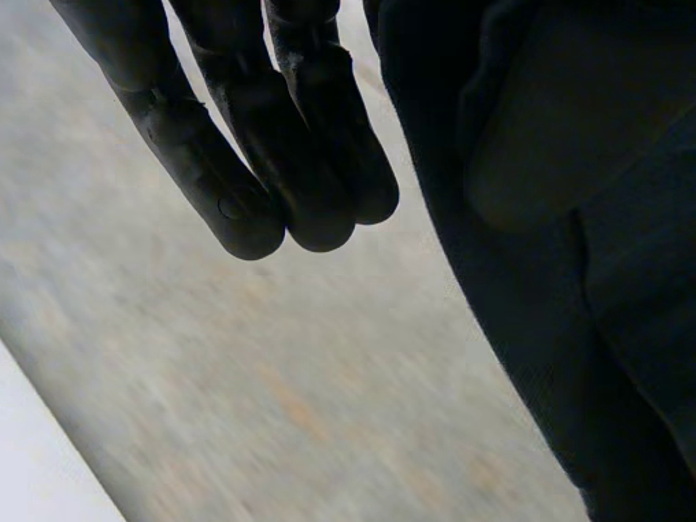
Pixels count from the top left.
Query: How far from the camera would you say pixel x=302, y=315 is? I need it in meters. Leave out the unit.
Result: 0.619
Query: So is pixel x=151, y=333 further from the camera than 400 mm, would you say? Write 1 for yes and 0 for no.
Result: 1
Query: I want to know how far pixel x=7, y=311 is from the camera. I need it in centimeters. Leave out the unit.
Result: 71.7
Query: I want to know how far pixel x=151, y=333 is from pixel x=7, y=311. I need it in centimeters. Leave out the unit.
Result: 21.4
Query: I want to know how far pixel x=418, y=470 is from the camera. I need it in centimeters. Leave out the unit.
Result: 54.8
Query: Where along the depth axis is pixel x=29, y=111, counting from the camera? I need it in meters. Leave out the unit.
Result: 0.797
